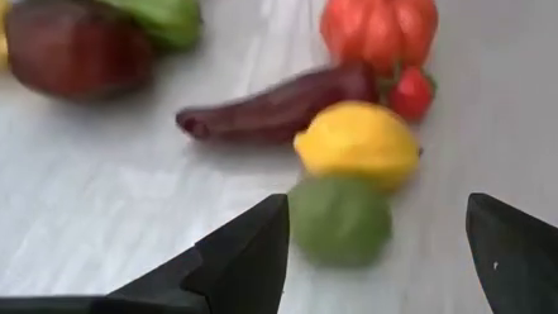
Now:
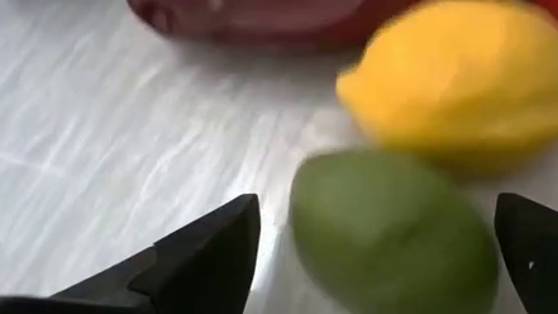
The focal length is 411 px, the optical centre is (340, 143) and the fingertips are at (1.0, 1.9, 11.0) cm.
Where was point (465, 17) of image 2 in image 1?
[355, 110]
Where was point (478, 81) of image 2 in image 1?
[364, 139]
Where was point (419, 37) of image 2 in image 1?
[334, 120]
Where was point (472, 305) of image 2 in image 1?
[379, 236]
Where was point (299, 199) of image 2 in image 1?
[293, 205]
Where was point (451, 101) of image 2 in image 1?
[352, 150]
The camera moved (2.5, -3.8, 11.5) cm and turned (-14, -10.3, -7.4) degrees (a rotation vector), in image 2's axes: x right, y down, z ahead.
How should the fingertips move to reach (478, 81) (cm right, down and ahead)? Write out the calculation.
In image 1: (364, 139)
Lens distortion: small
Without the rotation = (364, 139) rotated by (14, 10.3, 7.4) degrees = (449, 43)
Parallax in y = 43 - 81 = -38 px
Pixels from centre = 43 - 143 = -100 px
Depth = (focal length * move down - pixels from centre * move ahead) / parallax = (411 * (-3.8) - (-100) * 11.5) / (-38) = (-1561.8 - (-1150)) / (-38) = -411.8 / (-38) = 10.8 cm
Right of the camera = (x - centre x) * depth / focal length = (478 - 340) * 10.8 / 411 = 3.6 cm
Down from the camera = (y - centre y) * depth / focal length = (81 - 143) * 10.8 / 411 = -1.6 cm
From the fingertips = (right, down, depth) - fingertips = (3.6, -1.6, 10.8) - (1.0, 1.9, 11.0) = (2.6, -3.5, -0.2) cm
Between the fingers? no
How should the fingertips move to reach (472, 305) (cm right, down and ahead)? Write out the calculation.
In image 1: (379, 236)
Lens distortion: small
Without the rotation = (379, 236) rotated by (14, 10.3, 7.4) degrees = (448, 144)
Parallax in y = 144 - 305 = -161 px
Pixels from centre = 144 - 143 = 1 px
Depth = (focal length * move down - pixels from centre * move ahead) / parallax = (411 * (-3.8) - 1 * 11.5) / (-161) = (-1561.8 - 11.5) / (-161) = -1573.3 / (-161) = 9.8 cm
Right of the camera = (x - centre x) * depth / focal length = (472 - 340) * 9.8 / 411 = 3.1 cm
Down from the camera = (y - centre y) * depth / focal length = (305 - 143) * 9.8 / 411 = 3.9 cm
From the fingertips = (right, down, depth) - fingertips = (3.1, 3.9, 9.8) - (1.0, 1.9, 11.0) = (2.1, 2.0, -1.2) cm
Between the fingers? maybe
